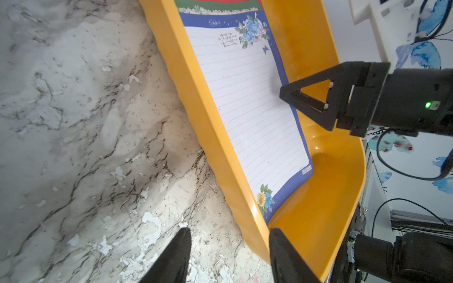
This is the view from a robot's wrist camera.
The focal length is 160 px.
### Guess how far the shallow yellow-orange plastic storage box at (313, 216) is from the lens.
Approx. 0.209 m.

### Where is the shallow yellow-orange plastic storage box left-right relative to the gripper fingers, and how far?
Right: 0.112 m.

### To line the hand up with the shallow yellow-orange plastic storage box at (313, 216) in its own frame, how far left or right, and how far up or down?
Right: 0.112 m; down: 0.086 m.

